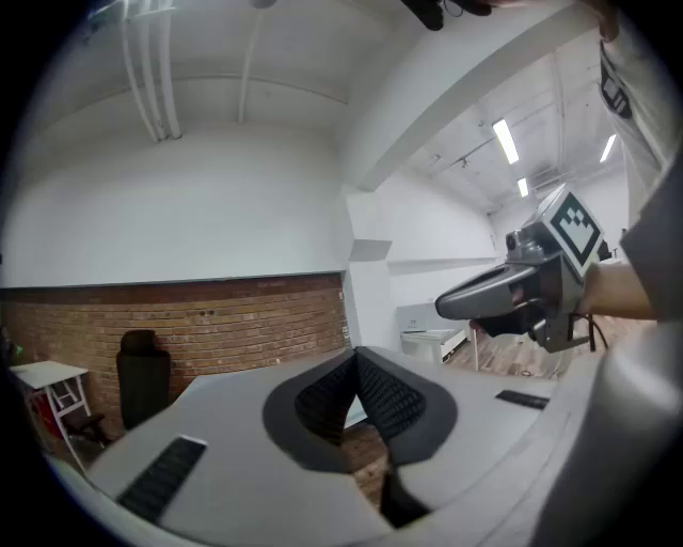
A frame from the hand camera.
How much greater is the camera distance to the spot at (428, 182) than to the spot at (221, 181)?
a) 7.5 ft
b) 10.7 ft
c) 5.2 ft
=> c
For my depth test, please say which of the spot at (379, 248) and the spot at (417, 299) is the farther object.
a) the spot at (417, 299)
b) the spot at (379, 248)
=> a
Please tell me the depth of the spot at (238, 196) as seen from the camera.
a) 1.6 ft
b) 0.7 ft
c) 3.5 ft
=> c
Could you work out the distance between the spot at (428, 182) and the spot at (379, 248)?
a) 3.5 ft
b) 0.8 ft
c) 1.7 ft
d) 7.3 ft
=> d
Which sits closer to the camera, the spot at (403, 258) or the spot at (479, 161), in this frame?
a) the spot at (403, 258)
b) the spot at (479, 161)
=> a
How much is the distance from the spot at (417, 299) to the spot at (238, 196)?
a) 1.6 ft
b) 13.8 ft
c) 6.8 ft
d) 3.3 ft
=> c
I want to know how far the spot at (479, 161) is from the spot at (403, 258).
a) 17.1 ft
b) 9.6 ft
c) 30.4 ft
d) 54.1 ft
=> b
